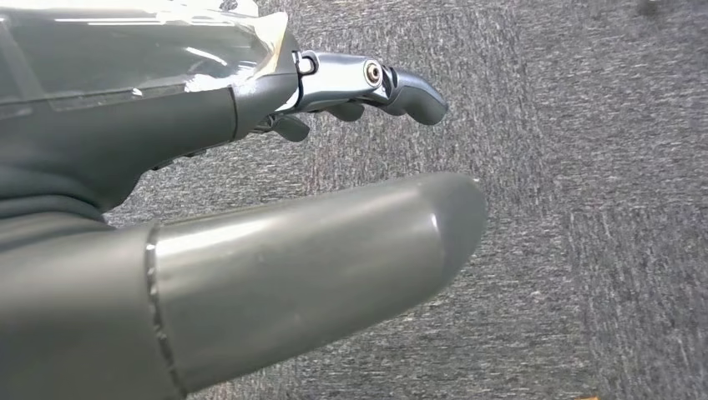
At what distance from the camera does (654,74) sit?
0.469 m

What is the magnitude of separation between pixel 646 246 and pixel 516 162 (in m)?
0.173

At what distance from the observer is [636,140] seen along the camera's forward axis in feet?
1.461

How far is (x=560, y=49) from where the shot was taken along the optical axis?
48.6cm

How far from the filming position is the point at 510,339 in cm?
39.1

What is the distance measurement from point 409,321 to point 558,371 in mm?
164

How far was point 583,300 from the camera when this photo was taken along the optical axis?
15.67 inches

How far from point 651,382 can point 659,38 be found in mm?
438

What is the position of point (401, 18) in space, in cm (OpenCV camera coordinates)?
(6.5, -26.6, 51.4)

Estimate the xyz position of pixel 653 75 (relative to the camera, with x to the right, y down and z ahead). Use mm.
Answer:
(392, -169, 469)

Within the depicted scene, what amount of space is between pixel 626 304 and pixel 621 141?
0.656ft

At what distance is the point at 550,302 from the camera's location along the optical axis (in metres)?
0.399

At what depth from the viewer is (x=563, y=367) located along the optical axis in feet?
1.248

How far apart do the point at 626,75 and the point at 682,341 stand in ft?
1.084

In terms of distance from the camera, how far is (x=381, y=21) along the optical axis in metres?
0.512

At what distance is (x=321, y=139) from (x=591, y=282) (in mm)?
363

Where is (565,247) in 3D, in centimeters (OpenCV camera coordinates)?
(24.3, 5.2, 41.4)

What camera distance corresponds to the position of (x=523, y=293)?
404 millimetres
